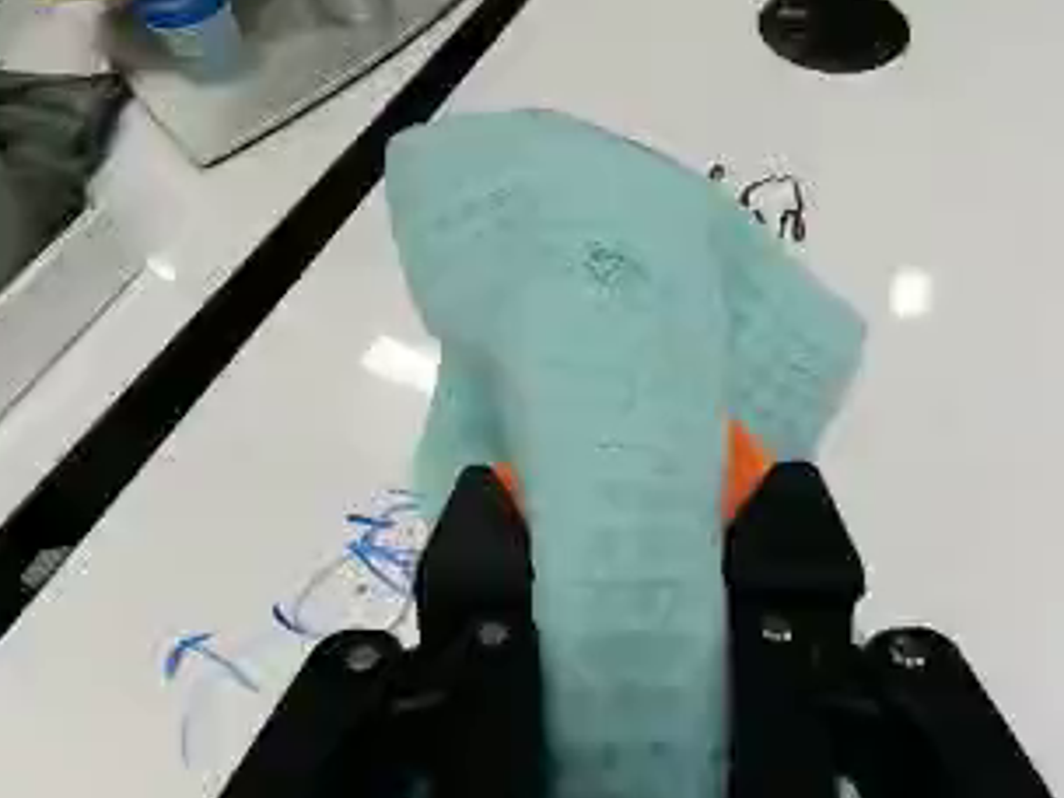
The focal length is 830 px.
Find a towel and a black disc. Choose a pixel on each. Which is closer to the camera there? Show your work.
Towel: at (614, 316), depth ≈ 13.4 cm
Black disc: at (831, 29), depth ≈ 49.9 cm
Depths: 13.4 < 49.9
Answer: towel
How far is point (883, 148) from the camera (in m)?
0.436
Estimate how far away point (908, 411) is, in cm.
33.8
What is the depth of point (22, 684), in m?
0.275
